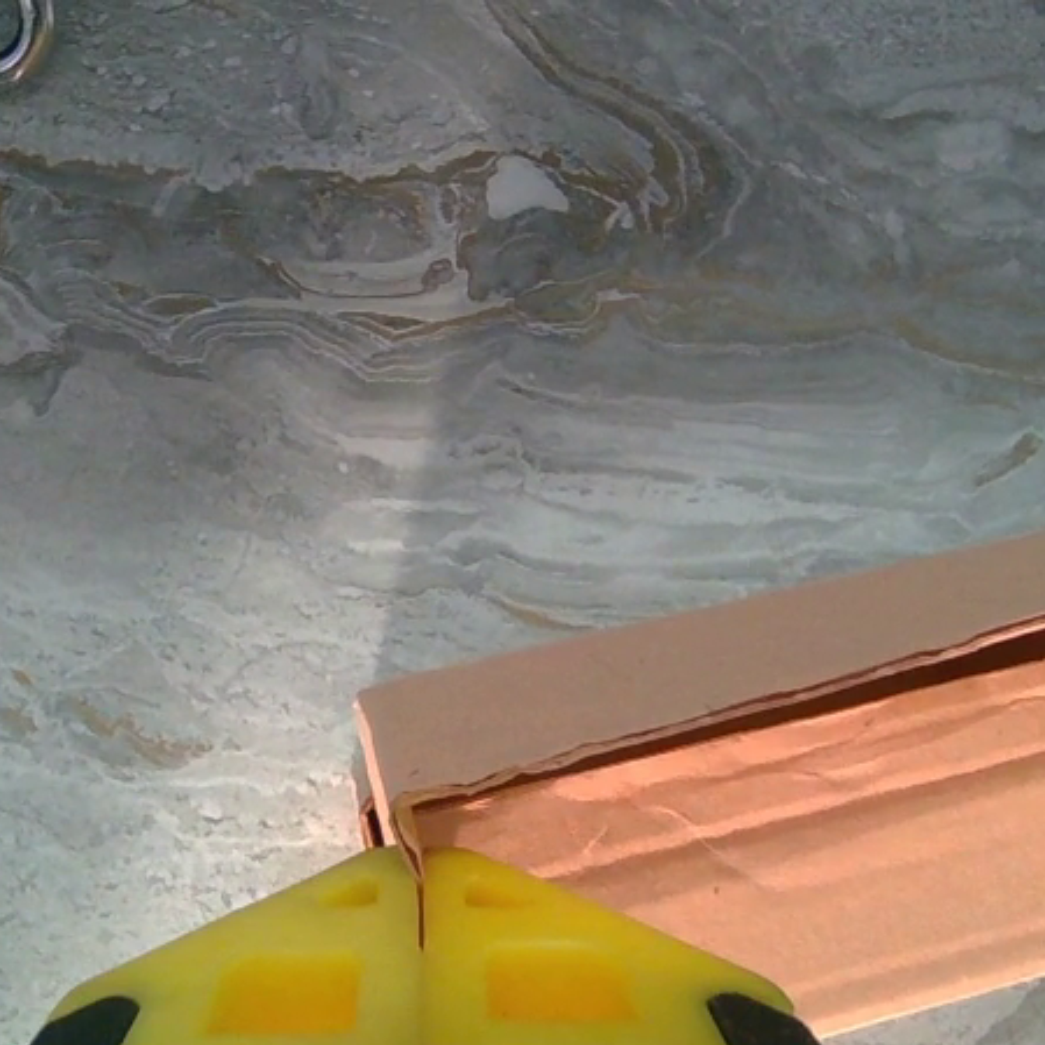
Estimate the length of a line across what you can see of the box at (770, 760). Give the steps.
Physical size ≈ 5.4 cm
Edges: (734, 603), (833, 1031)
Apparent size = √((833 − 734)² + (1031 − 603)²) = 439 px
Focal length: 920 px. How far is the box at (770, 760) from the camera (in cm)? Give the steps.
Distance = focal length × physical size ÷ apparent size = 920 × 5.4 ÷ 439 = 11.3 cm
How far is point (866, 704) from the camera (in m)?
0.119
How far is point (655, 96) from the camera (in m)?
0.249
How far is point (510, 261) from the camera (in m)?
0.236
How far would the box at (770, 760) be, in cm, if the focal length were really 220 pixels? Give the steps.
Distance = focal length × physical size ÷ apparent size = 220 × 5.4 ÷ 439 = 2.7 cm
